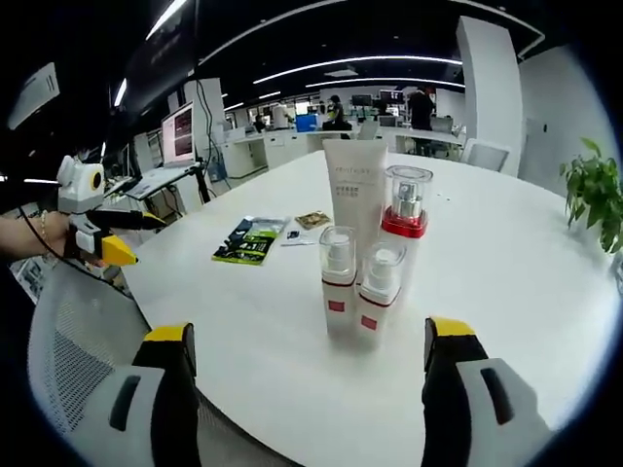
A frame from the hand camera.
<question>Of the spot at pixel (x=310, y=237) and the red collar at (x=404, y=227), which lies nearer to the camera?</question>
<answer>the red collar at (x=404, y=227)</answer>
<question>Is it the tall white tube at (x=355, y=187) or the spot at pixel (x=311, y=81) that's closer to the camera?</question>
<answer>the tall white tube at (x=355, y=187)</answer>
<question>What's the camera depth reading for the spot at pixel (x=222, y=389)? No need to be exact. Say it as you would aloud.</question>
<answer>sixteen centimetres</answer>
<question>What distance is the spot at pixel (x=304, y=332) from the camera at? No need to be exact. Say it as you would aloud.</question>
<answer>twenty-two centimetres</answer>
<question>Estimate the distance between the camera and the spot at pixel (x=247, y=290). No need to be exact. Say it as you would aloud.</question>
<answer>twenty-nine centimetres</answer>
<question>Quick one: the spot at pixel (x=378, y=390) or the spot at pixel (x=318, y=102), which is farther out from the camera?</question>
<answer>the spot at pixel (x=318, y=102)</answer>
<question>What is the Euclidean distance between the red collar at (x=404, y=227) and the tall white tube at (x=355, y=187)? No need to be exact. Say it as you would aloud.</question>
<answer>six centimetres</answer>
